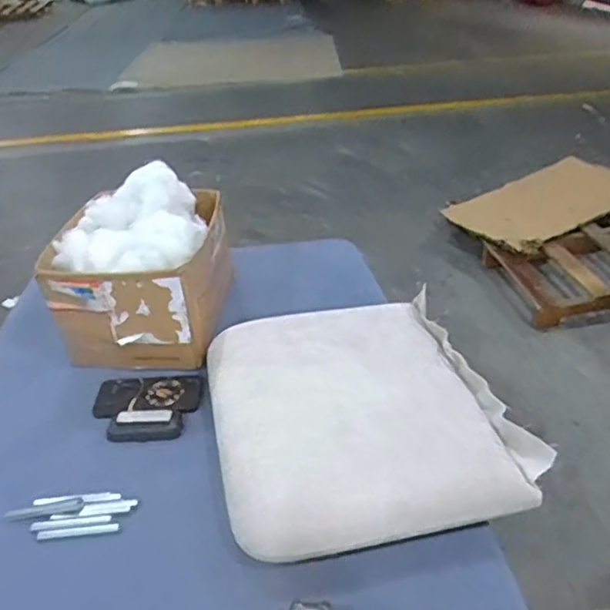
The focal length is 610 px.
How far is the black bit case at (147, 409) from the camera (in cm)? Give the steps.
Opposite edges: (92, 410), (200, 404)
Actual span: about 16.9 cm
Apparent span = sqrt((200 - 92)^2 + (410 - 404)^2) = 108 px
Depth = focal length * actual span / apparent span = 610 * 16.9 / 108 = 95.5 cm
